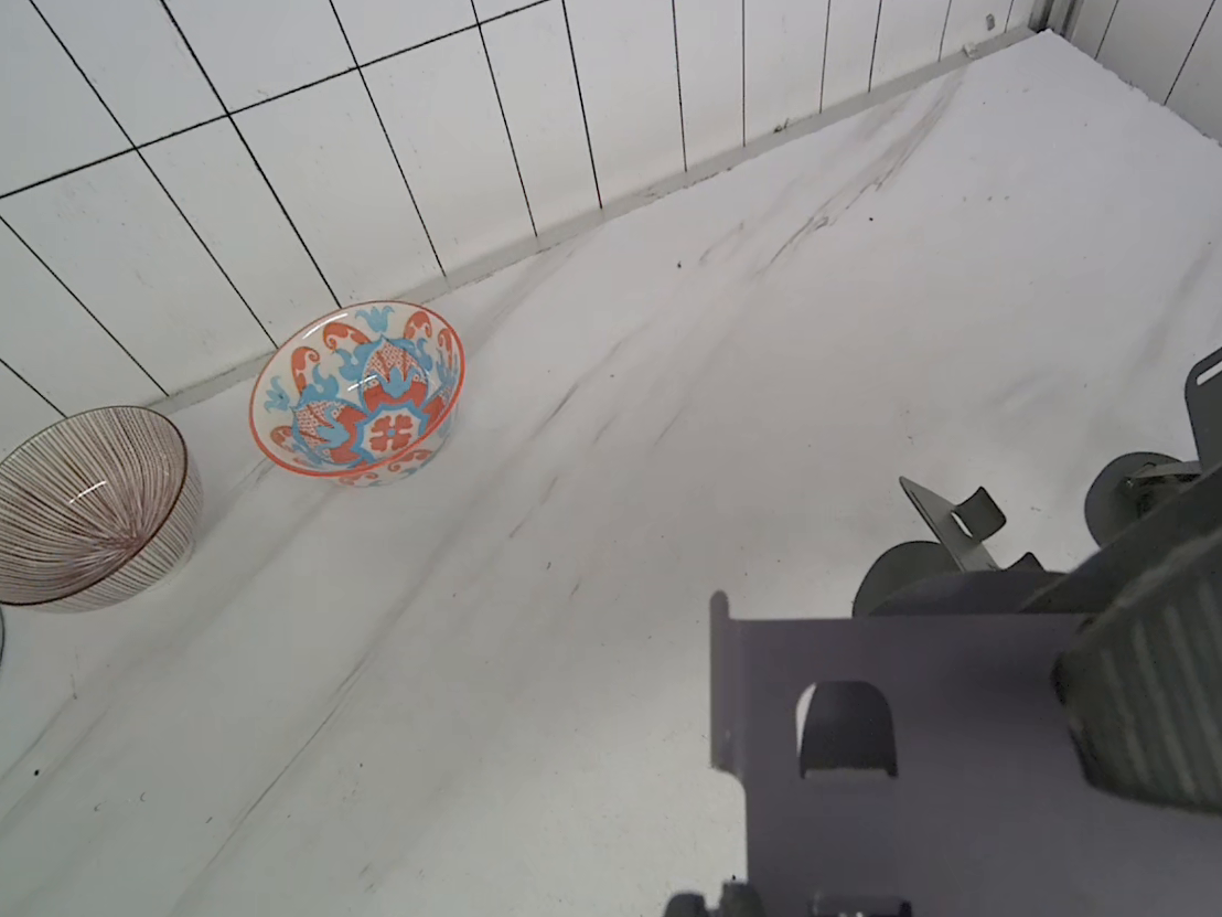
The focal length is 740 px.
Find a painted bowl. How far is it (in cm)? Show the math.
Position in the image: (355, 393)
Opposite edges: (265, 365), (454, 413)
Span in pixels = √((454 − 265)² + (413 − 365)²) = 195 px
Real span ≈ 11.3 cm
Distance = focal length × real span ÷ span in pixels = 740 × 11.3 ÷ 195 = 42.9 cm
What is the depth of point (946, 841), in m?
0.094
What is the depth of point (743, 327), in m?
0.495
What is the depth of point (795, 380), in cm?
47.1
